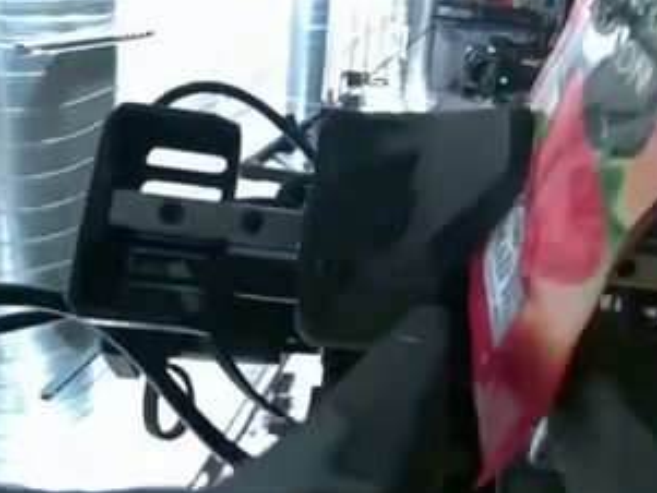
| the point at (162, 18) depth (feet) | 10.4 |
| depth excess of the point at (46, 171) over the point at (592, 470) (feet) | 8.6 |
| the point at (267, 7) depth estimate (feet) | 12.9 |
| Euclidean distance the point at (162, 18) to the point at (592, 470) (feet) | 10.9 |
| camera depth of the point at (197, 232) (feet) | 0.6 |
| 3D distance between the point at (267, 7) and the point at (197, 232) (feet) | 13.0 |
